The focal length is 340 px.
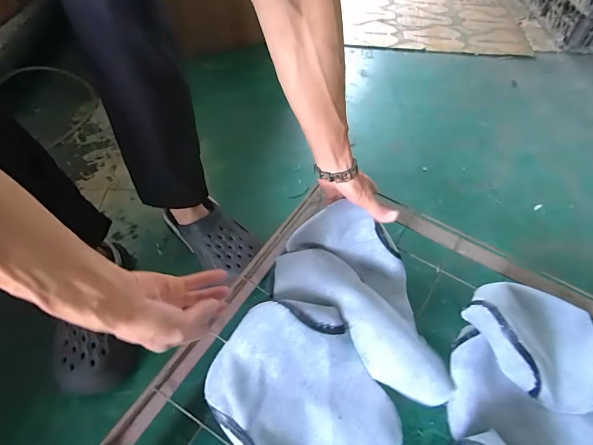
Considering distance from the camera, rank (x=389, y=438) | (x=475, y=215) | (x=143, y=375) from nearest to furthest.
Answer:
(x=389, y=438), (x=143, y=375), (x=475, y=215)

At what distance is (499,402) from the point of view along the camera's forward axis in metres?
0.472

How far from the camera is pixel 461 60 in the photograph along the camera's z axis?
129.5cm

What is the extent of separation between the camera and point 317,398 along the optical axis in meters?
0.499

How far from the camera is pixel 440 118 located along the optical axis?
1025mm

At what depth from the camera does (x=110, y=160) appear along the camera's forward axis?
93.5 centimetres

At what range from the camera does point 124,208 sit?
0.863 meters

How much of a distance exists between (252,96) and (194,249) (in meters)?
0.757

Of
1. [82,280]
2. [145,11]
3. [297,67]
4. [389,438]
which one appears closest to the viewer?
[82,280]

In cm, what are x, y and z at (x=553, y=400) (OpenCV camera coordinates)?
(38.5, 26.6, 47.3)

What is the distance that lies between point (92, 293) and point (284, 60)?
0.921 ft

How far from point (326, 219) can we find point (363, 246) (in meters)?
0.082

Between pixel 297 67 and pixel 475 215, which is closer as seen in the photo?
pixel 297 67

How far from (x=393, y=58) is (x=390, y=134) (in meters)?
0.370

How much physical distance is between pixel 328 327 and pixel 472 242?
33.6 cm

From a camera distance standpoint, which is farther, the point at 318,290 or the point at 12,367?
the point at 12,367

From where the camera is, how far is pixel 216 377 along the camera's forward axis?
487mm

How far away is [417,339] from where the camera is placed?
51.3 cm

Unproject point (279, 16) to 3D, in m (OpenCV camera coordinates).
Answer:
(-0.014, -0.185, 0.308)

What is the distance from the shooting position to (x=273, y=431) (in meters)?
0.470

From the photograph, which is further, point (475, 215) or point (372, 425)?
point (475, 215)

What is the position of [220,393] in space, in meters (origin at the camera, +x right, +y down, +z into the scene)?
(-0.102, 0.234, 0.479)

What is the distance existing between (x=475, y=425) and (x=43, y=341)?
72.3cm
